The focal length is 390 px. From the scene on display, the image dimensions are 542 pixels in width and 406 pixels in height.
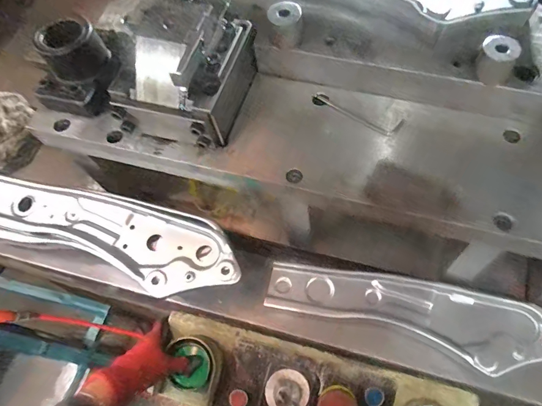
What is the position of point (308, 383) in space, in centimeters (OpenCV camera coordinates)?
(6.0, 28.2, 58.2)

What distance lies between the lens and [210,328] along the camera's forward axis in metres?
0.63

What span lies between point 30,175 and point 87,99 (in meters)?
0.36

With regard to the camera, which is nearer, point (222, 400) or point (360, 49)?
point (360, 49)

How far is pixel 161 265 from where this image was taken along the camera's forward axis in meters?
0.57

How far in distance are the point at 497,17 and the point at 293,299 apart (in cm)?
46.6

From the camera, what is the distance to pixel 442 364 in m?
0.56

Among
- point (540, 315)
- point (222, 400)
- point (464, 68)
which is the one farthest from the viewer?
point (222, 400)

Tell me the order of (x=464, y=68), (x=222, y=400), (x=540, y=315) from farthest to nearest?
(x=222, y=400) → (x=540, y=315) → (x=464, y=68)

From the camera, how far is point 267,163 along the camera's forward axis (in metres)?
0.49

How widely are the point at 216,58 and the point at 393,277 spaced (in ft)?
1.29

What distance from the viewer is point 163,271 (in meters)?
0.56

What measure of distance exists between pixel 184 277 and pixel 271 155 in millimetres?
212

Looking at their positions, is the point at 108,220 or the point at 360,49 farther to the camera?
the point at 108,220

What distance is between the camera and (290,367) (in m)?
0.59

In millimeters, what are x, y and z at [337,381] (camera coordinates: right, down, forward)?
(106, 278, 575)

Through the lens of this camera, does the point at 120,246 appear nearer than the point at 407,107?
No

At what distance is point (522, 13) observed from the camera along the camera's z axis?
0.46m

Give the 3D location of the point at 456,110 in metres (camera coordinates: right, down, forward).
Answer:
(0.232, -0.114, 0.473)

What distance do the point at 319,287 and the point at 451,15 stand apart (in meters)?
0.41

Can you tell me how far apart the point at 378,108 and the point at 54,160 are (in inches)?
25.61

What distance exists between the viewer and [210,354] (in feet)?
1.95

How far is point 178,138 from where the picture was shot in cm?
50.4
